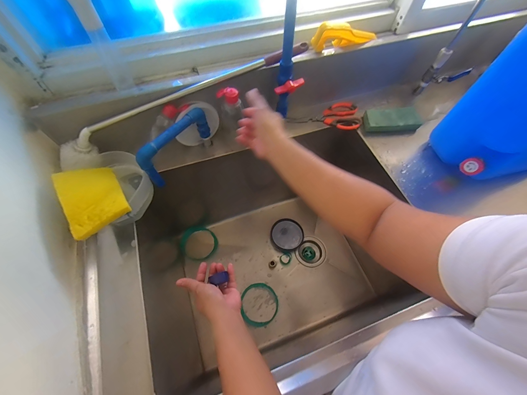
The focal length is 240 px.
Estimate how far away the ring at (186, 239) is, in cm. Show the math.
Edge pixels: (179, 244), (218, 244)
Real span ≈ 14.8 cm
Span in pixels = 218 - 179 = 39 px
Distance = focal length · real span / span in pixels = 240 · 14.8 / 39 = 91.1 cm
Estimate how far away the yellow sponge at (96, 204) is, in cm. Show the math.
Edge pixels: (61, 171), (87, 238)
Real span ≈ 13.1 cm
Span in pixels = √((87 - 61)² + (238 - 171)²) = 72 px
Distance = focal length · real span / span in pixels = 240 · 13.1 / 72 = 43.7 cm
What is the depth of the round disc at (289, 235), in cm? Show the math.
Edge pixels: (270, 235), (304, 235)
Real span ≈ 12.9 cm
Span in pixels = 304 - 270 = 34 px
Distance = focal length · real span / span in pixels = 240 · 12.9 / 34 = 91.1 cm
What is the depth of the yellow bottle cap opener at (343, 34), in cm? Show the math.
Edge pixels: (311, 46), (374, 33)
Real span ≈ 15.8 cm
Span in pixels = √((374 - 311)² + (46 - 33)²) = 64 px
Distance = focal length · real span / span in pixels = 240 · 15.8 / 64 = 59.2 cm
